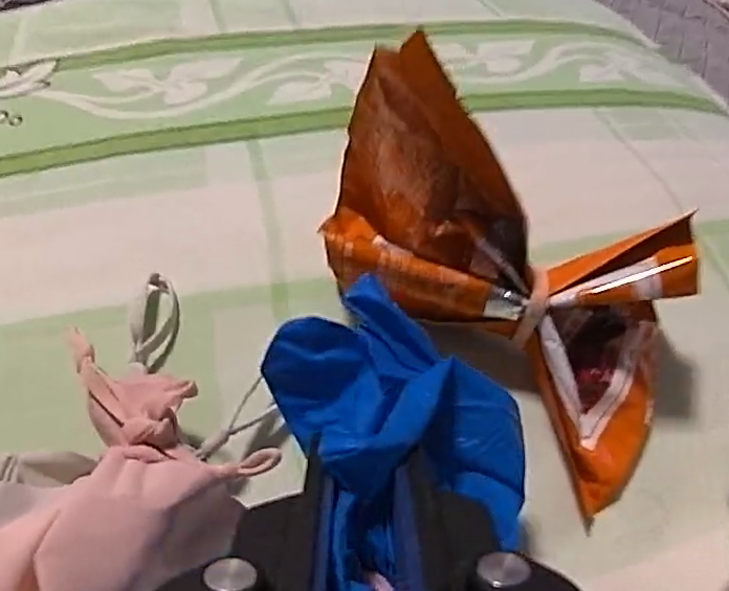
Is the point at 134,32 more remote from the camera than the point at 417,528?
Yes.

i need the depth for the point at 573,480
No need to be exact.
The range from the camera to the point at 573,480 is 7 inches.

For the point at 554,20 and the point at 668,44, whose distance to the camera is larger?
As for the point at 554,20 and the point at 668,44, the farther away is the point at 668,44.

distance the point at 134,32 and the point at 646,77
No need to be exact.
The Euclidean distance from the point at 134,32 to the point at 646,77 measures 12 inches.

